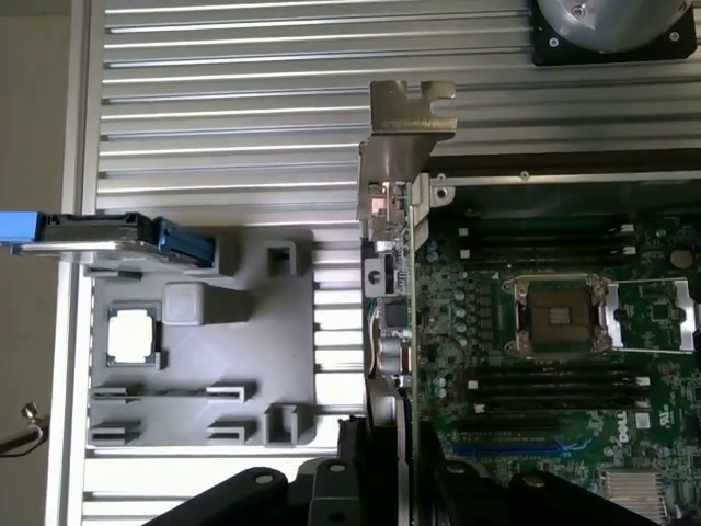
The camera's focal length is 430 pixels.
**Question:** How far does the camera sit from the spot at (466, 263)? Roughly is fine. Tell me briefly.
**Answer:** Maybe 40 centimetres.

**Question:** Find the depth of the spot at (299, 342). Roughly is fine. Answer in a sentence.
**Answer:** The spot at (299, 342) sits about 42 centimetres away.

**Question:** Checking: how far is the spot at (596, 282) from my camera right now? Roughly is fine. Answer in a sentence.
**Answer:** The spot at (596, 282) sits about 39 centimetres away.

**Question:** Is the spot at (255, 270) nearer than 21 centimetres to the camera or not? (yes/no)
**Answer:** No

